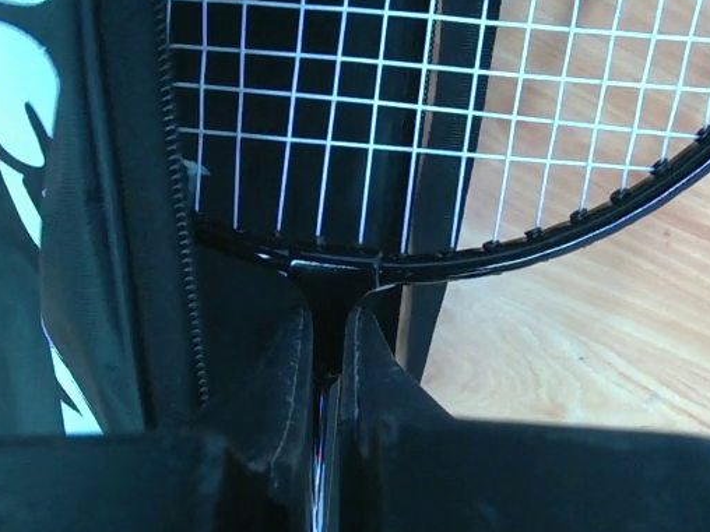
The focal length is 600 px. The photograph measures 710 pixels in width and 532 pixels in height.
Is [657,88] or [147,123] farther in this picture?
[657,88]

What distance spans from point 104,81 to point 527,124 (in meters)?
0.150

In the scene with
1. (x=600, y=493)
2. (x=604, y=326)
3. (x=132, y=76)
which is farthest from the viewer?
(x=604, y=326)

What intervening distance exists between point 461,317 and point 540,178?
2.24 inches

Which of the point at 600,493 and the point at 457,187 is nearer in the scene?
the point at 600,493

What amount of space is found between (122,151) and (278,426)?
63 mm

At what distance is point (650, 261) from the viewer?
0.725 feet

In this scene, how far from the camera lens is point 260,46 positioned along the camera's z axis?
20.7 centimetres

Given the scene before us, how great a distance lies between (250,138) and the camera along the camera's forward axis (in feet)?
0.699

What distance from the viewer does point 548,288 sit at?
22.1 cm

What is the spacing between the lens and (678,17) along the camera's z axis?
207 mm

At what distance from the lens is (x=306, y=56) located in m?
0.205

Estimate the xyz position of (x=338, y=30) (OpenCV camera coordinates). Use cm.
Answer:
(-0.6, -8.2, 20.5)

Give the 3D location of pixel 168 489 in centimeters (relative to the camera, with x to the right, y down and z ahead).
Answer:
(-1.0, 1.2, 3.2)

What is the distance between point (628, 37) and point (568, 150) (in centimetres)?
4.3

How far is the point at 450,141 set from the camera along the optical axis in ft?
0.695

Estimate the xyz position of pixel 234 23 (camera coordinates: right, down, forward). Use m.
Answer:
(-0.042, -0.085, 0.206)

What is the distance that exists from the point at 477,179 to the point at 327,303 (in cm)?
10.0

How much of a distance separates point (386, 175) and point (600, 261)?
8.3 centimetres

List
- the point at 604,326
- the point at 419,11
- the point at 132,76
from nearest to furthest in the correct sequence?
1. the point at 132,76
2. the point at 419,11
3. the point at 604,326

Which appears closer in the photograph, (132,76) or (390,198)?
(132,76)

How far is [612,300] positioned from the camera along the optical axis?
0.223m

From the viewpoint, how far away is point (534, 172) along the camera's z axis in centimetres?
21.4
